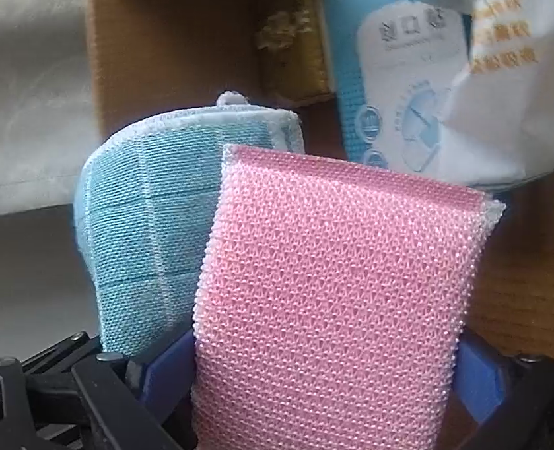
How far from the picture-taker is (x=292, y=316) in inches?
4.61

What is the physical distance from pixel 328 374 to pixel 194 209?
0.198 ft

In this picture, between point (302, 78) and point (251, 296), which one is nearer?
point (251, 296)

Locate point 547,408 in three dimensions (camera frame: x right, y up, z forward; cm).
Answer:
(4.5, -3.1, 7.0)

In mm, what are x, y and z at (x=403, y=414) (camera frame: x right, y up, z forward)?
(29, -44, 106)

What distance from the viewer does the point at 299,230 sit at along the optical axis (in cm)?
11.8

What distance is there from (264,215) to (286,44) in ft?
0.473

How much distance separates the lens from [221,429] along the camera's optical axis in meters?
0.118

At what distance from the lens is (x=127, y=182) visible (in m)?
0.142

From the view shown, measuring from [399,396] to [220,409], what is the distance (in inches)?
1.75

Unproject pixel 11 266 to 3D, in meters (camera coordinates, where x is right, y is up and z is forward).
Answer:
(-0.371, -0.057, 0.619)

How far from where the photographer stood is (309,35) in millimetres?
222

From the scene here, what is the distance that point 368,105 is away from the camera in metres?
0.205

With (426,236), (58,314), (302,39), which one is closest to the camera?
(426,236)

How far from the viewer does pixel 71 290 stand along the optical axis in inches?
26.33

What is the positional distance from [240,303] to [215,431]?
0.034 m

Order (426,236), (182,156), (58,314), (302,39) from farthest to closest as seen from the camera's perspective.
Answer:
1. (58,314)
2. (302,39)
3. (182,156)
4. (426,236)

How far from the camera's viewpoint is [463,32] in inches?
6.33

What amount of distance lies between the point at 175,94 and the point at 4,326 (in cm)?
55.6

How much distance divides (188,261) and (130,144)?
0.125 feet

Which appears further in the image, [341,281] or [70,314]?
[70,314]

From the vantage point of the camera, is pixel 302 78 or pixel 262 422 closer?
pixel 262 422

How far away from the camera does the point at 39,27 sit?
0.612 metres
